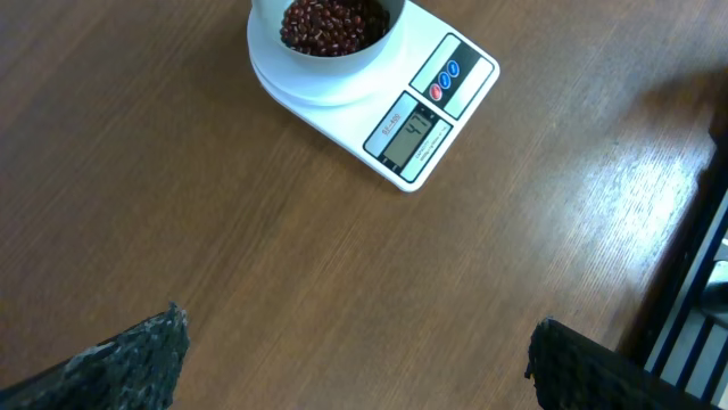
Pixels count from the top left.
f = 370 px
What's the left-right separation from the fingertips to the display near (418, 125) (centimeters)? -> right by 5
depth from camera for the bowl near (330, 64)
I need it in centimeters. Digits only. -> 28
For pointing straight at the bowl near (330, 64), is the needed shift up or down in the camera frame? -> up
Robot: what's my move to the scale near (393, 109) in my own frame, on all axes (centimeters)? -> right by 3, up by 0, forward by 26
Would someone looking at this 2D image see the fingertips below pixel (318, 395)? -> no
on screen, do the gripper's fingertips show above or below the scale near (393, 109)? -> below
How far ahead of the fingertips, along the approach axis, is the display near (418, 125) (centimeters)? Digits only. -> 26
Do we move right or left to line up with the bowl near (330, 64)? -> left
